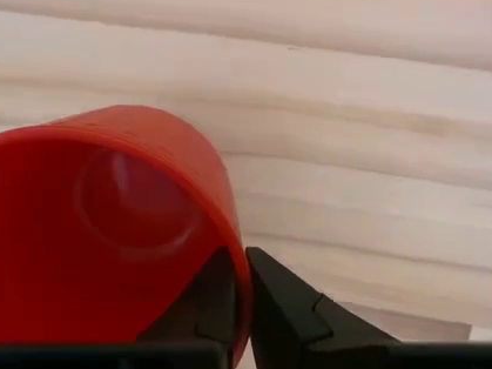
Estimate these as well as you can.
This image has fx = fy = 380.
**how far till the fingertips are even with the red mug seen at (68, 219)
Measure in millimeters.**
50 mm.

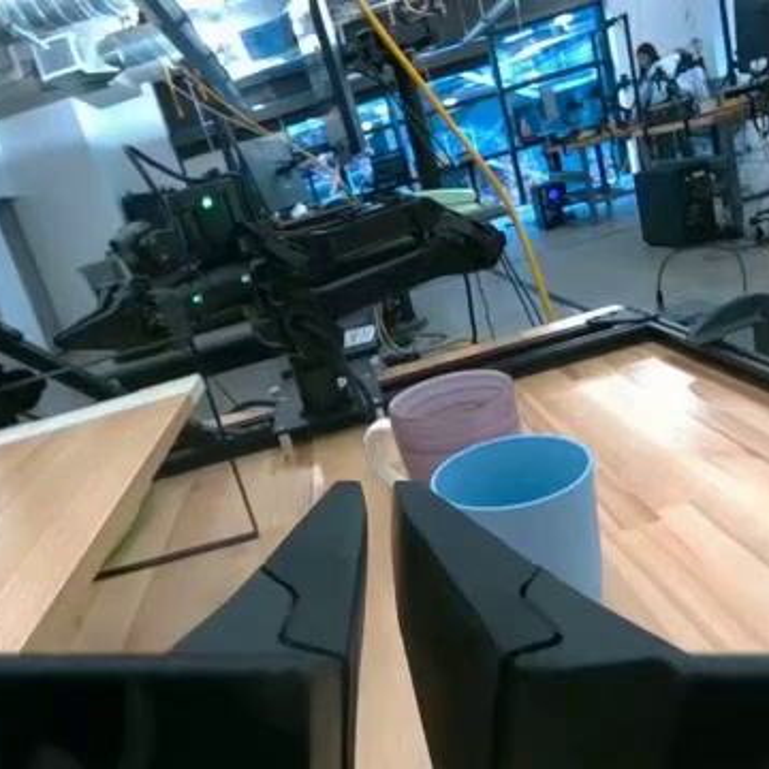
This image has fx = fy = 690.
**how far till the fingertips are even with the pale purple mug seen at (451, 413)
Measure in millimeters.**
305 mm.

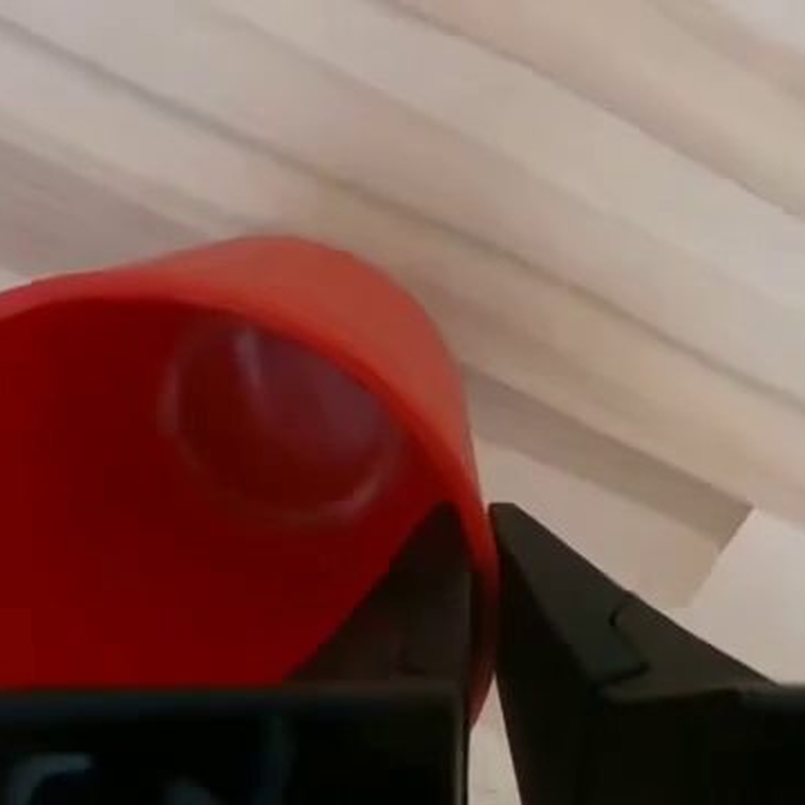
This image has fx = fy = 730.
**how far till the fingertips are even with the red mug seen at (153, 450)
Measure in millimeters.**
42 mm.

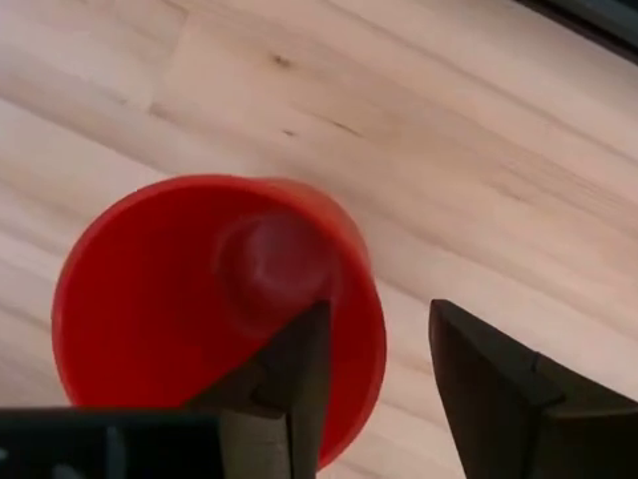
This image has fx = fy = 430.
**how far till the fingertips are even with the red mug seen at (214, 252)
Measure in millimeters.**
73 mm.

